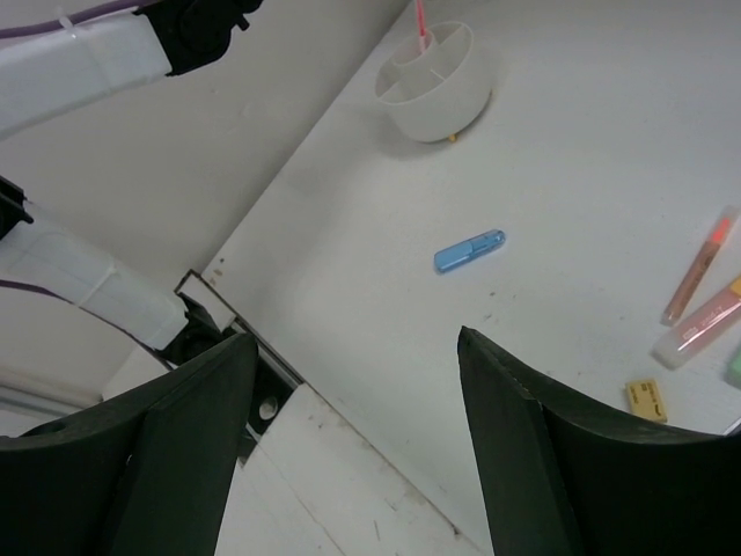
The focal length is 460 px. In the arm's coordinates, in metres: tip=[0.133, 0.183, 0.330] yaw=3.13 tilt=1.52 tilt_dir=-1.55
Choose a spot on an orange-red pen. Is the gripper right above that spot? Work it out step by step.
Orange-red pen: pixel (721, 228)
Spot straight below the gripper: (574, 501)
Offset right in the picture ≈ 0.180 m
Offset up in the picture ≈ 0.199 m
Picture right, in the arm's axes = (cos(yaw), sin(yaw)) = (cos(3.13), sin(3.13)) = (-1.000, 0.012)
Picture up, in the arm's axes = (-sin(yaw), cos(yaw)) = (-0.012, -1.000)
Move = offset right * picture right + offset up * picture up = 0.180 * (-1.000, 0.012) + 0.199 * (-0.012, -1.000) = (-0.182, -0.197) m
New position = tip + move = (0.133, 0.183) + (-0.182, -0.197) = (-0.049, -0.014) m
Distance to move = sqrt((-0.182)^2 + (-0.197)^2) = 0.268 m
Lined up (within 0.02 m)? 0.268 >= 0.02, so no
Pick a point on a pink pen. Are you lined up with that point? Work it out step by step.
Pink pen: pixel (696, 333)
Spot straight below the gripper: (574, 501)
Offset right in the picture ≈ 0.126 m
Offset up in the picture ≈ 0.107 m
Picture right, in the arm's axes = (cos(yaw), sin(yaw)) = (cos(3.13), sin(3.13)) = (-1.000, 0.012)
Picture up, in the arm's axes = (-sin(yaw), cos(yaw)) = (-0.012, -1.000)
Move = offset right * picture right + offset up * picture up = 0.126 * (-1.000, 0.012) + 0.107 * (-0.012, -1.000) = (-0.127, -0.105) m
New position = tip + move = (0.133, 0.183) + (-0.127, -0.105) = (0.006, 0.078) m
Distance to move = sqrt((-0.127)^2 + (-0.105)^2) = 0.165 m
Lined up (within 0.02 m)? 0.165 >= 0.02, so no
